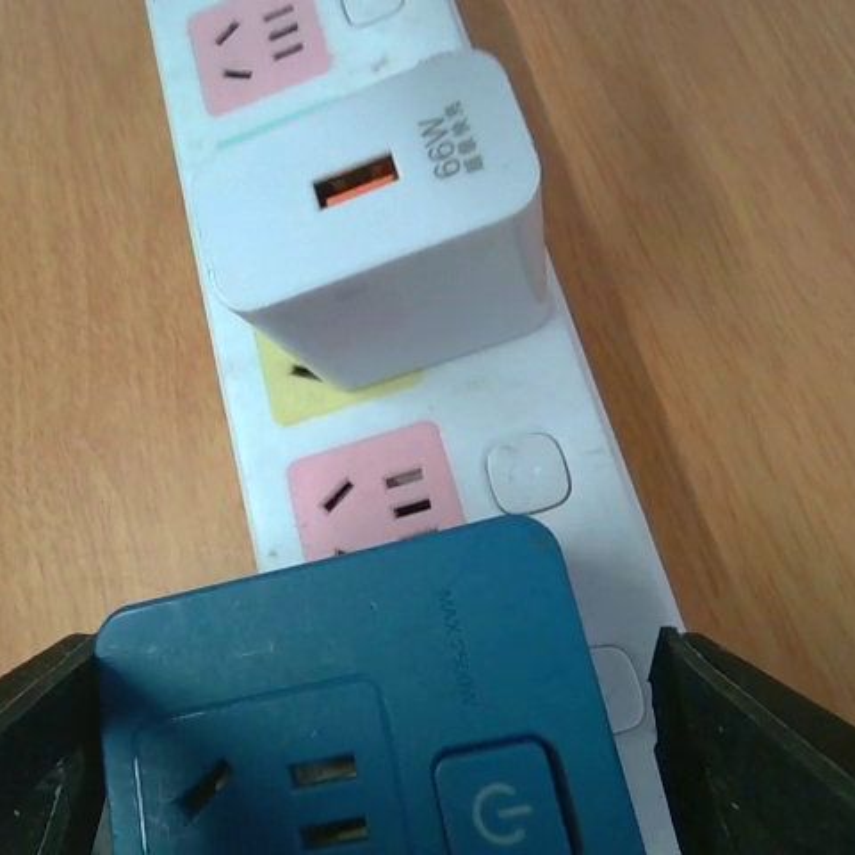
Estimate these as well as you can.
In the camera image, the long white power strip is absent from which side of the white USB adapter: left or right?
left
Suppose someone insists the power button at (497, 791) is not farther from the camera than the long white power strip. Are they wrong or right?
right
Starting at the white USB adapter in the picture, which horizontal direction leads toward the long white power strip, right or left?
right
